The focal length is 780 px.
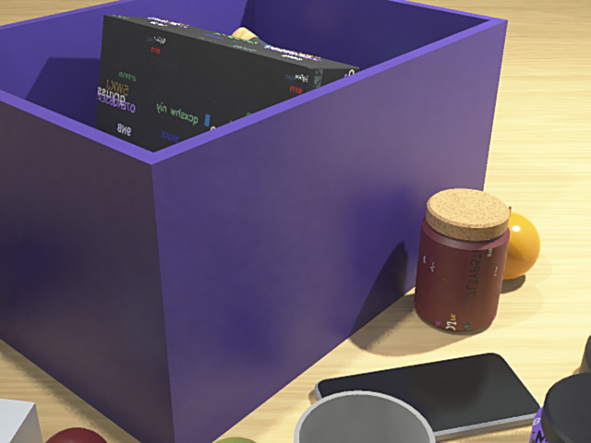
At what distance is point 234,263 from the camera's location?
48.6 centimetres

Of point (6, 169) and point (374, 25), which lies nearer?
point (6, 169)

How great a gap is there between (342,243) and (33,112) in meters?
0.237

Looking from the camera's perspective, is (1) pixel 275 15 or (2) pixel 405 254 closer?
(2) pixel 405 254

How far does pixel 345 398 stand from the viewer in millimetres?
462

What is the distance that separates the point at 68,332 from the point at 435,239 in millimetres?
284

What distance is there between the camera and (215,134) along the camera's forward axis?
441 mm

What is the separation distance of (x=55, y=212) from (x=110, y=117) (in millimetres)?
197

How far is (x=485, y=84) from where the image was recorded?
679mm

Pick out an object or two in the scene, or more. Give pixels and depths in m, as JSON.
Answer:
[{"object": "phone", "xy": [450, 393], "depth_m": 0.567}, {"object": "jar", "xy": [462, 259], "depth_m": 0.605}]

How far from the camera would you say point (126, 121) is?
657mm

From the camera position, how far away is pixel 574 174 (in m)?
0.915

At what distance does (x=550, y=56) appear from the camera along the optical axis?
52.25 inches

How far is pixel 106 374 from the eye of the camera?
1.731 feet

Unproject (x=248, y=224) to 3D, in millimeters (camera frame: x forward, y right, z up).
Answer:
(485, -29, -2)

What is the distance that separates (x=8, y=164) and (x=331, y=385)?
10.76 inches

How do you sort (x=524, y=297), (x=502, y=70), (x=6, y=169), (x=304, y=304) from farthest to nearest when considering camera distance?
(x=502, y=70) > (x=524, y=297) > (x=304, y=304) > (x=6, y=169)

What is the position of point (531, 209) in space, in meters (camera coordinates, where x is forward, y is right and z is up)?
(0.838, 0.254, 0.013)
